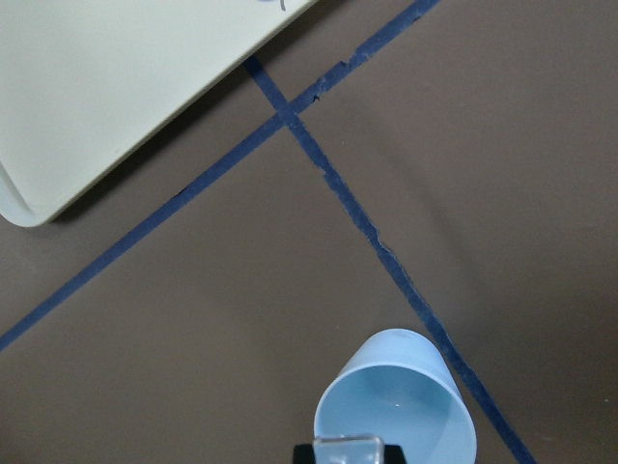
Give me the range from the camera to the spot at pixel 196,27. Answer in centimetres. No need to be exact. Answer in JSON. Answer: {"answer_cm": 30}
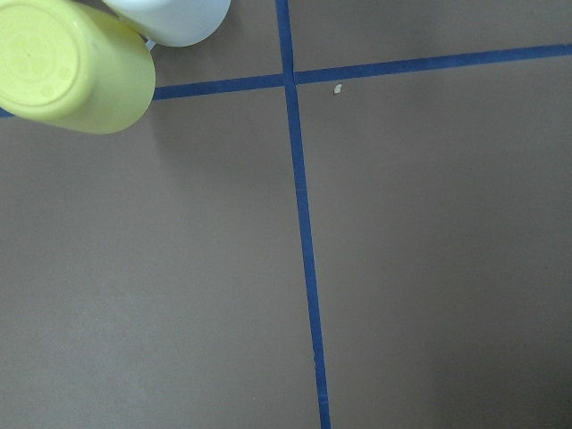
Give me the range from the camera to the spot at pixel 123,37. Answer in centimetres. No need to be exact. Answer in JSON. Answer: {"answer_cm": 23}
